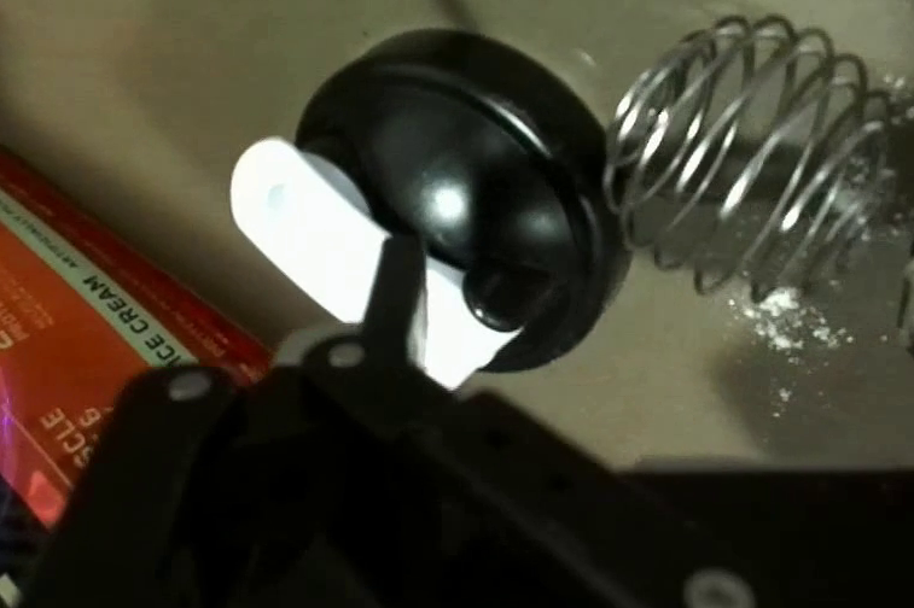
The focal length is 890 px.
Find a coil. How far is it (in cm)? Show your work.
Location: (749, 175)
Edge pixels: (640, 75), (862, 239)
Size in the image = √((862 − 640)² + (239 − 75)²) = 276 px
Actual size ≈ 6.3 cm
Depth = focal length × actual size / size in the image = 890 × 6.3 / 276 = 20.3 cm
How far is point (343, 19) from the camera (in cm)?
23.9
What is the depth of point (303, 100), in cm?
26.1
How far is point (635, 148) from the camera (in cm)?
21.6
